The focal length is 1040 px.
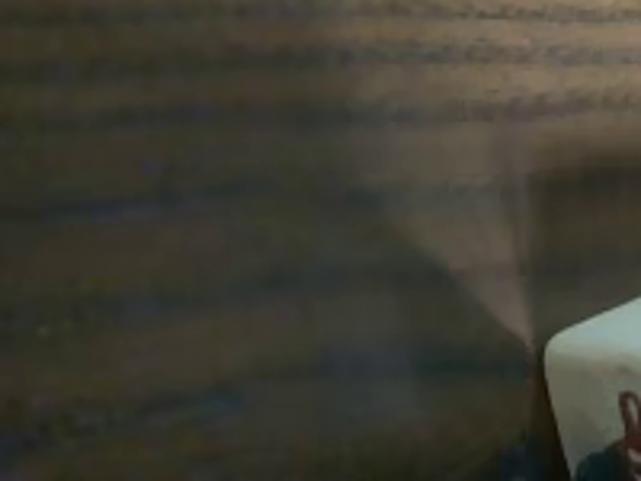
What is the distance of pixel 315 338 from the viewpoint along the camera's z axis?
94 millimetres

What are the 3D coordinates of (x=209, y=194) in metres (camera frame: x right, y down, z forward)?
(-0.009, -0.004, 0.090)

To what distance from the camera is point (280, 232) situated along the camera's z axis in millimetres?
93

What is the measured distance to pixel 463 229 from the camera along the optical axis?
3.89 inches

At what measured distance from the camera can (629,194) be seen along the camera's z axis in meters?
0.105

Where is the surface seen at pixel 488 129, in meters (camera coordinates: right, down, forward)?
(0.016, -0.011, 0.099)

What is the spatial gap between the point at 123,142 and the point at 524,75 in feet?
0.126

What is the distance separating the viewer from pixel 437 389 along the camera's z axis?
9.8 cm

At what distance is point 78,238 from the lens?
0.087 metres

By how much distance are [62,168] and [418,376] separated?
0.035 m

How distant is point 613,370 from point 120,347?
0.134ft

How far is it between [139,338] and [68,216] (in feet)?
0.036

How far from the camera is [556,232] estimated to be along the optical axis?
10.2 cm

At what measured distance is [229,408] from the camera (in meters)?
0.091

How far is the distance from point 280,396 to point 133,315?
0.014m

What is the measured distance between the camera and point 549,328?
102 mm

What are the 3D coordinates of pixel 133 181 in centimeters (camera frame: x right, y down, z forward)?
(-1.4, -0.5, 8.8)

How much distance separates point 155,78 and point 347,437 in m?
0.035
